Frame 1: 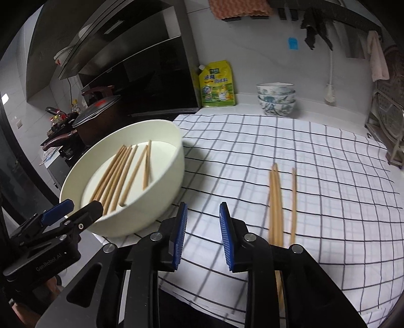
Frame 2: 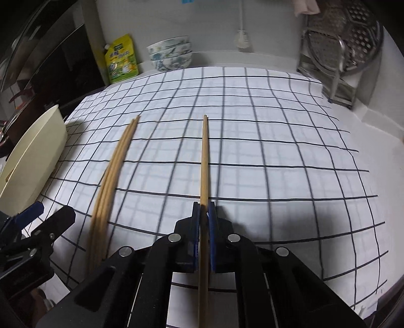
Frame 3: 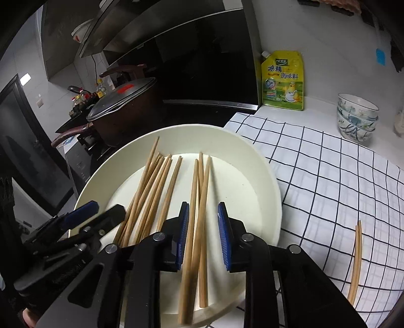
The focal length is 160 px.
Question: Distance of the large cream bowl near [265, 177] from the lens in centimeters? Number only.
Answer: 15.9

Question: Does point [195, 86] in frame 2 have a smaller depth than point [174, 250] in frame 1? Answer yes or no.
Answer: No.

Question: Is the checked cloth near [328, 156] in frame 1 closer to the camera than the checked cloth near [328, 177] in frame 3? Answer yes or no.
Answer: No.

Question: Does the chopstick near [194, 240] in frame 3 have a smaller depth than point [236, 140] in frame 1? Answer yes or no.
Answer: Yes.

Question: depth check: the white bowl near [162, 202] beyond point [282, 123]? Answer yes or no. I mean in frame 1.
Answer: No.

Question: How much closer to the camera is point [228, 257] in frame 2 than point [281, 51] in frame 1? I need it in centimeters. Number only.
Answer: 26.8

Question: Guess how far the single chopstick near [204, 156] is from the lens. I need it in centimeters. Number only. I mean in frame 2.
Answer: 16.2

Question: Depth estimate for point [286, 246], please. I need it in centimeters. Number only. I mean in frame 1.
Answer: 16.7

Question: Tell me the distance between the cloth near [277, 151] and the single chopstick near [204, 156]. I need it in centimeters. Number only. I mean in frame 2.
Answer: 8.3

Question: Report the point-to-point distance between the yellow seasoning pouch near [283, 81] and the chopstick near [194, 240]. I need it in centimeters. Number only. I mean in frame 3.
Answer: 44.1

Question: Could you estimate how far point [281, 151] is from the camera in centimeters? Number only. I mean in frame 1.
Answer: 30.0

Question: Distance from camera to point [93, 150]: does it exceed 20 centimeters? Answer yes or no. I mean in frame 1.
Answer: Yes.

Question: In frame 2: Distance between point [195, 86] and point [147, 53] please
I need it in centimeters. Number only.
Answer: 31.1

